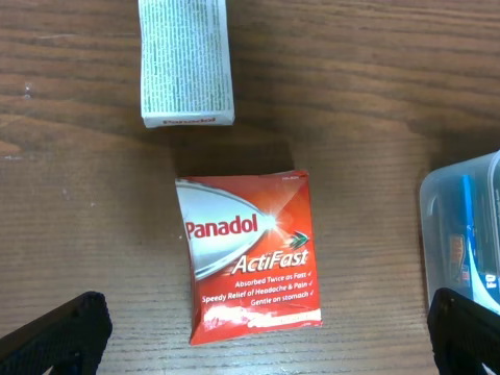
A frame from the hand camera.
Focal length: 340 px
The width of the red packet is 6.2 centimeters.
